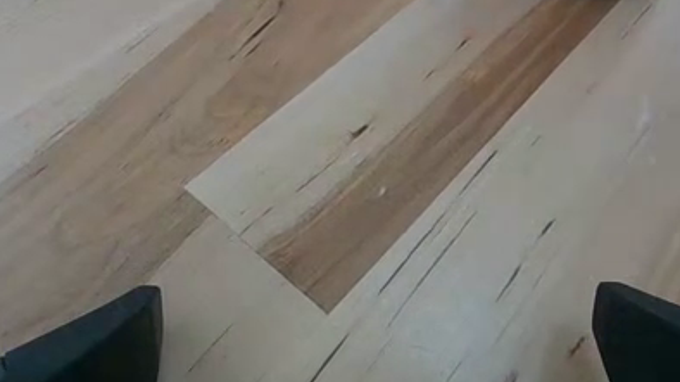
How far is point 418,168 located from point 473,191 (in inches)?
0.56

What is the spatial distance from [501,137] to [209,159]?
0.074 meters

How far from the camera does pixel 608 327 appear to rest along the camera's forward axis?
10.1 centimetres

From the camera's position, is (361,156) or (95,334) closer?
(95,334)

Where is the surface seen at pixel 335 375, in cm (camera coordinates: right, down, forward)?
(-0.1, 3.7, 11.1)

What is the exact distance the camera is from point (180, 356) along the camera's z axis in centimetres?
11.0

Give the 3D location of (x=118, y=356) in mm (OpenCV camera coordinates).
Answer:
(-35, 26, 85)

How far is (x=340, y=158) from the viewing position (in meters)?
0.138

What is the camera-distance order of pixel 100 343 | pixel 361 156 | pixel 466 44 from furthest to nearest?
pixel 466 44, pixel 361 156, pixel 100 343

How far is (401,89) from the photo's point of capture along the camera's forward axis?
0.494ft

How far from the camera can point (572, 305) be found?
0.123 meters

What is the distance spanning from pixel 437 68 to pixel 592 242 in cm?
6.1

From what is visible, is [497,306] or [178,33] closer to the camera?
[497,306]

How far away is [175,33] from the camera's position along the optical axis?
154 mm

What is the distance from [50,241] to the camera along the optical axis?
0.120 metres

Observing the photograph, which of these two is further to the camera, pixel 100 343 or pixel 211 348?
pixel 211 348

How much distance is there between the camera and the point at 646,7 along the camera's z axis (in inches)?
6.96

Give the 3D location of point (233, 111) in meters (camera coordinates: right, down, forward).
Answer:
(-0.027, -0.020, 0.142)

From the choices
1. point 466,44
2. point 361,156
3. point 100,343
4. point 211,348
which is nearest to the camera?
point 100,343

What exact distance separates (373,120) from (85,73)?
7.5cm

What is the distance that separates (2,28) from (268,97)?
0.075 m

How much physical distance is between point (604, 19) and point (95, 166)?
0.150 metres

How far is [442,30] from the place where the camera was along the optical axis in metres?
0.164
